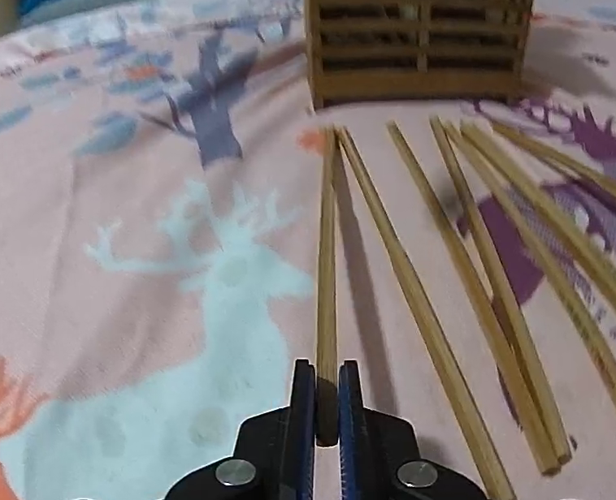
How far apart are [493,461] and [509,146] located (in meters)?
0.192

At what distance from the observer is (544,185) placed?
0.244 metres

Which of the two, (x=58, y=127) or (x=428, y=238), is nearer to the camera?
(x=428, y=238)

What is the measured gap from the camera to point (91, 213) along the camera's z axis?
23.6 cm

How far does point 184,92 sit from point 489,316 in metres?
0.242

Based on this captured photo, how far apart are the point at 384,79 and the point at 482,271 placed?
0.498 feet

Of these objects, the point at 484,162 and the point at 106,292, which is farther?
the point at 484,162

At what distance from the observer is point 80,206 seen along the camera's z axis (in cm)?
24.1

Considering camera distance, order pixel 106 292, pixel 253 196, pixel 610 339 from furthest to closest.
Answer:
pixel 253 196 > pixel 106 292 > pixel 610 339

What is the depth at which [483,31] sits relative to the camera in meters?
0.278

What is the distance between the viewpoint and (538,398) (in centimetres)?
15.6

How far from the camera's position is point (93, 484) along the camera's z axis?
13.9 cm

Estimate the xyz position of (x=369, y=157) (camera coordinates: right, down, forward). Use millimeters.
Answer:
(33, -49, 264)

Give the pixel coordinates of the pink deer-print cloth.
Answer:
[39, 200]

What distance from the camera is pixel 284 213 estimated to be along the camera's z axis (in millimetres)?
231

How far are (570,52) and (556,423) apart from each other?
363 mm

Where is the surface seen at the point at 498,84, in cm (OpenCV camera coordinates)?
(12.7, -11.2, 30.5)

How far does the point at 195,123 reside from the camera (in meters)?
0.291
